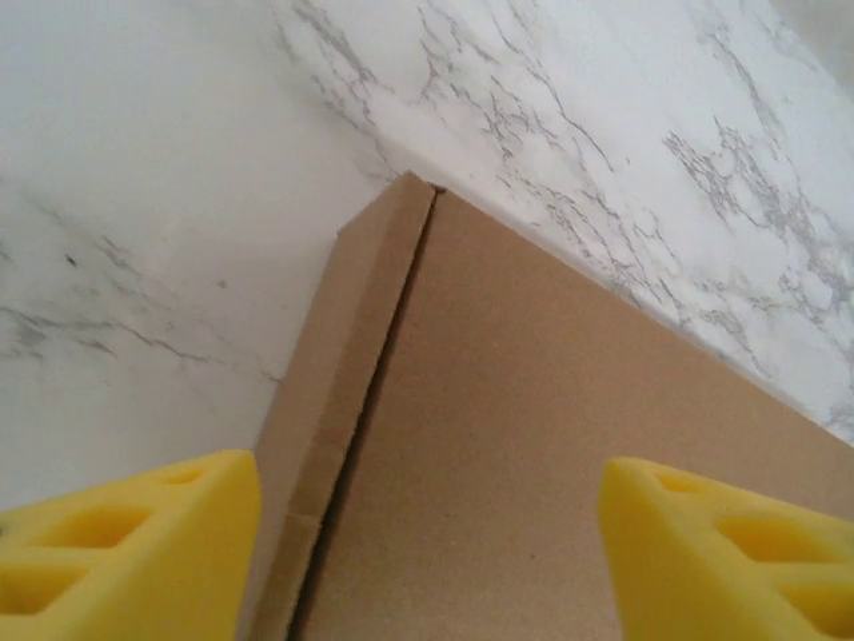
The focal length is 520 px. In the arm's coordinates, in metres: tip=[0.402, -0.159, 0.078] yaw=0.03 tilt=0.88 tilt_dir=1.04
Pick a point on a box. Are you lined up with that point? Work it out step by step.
Box: at (467, 381)
Going straight down, the gripper lands at: (388, 473)
Offset right in the picture ≈ 0.020 m
Offset up in the picture ≈ 0.020 m
Picture right, in the arm's axes = (cos(yaw), sin(yaw)) = (cos(0.03), sin(0.03)) = (1.000, 0.030)
Picture up, in the arm's axes = (-sin(yaw), cos(yaw)) = (-0.030, 1.000)
Move = offset right × picture right + offset up × picture up = 0.020 × (1.000, 0.030) + 0.020 × (-0.030, 1.000) = (0.019, 0.021) m
Goal = tip + move = (0.402, -0.159) + (0.019, 0.021) = (0.421, -0.138) m
Length of the move = √(0.019² + 0.021²) = 0.028 m
Lined up (within 0.02 m)? 0.028 ≥ 0.02, so no
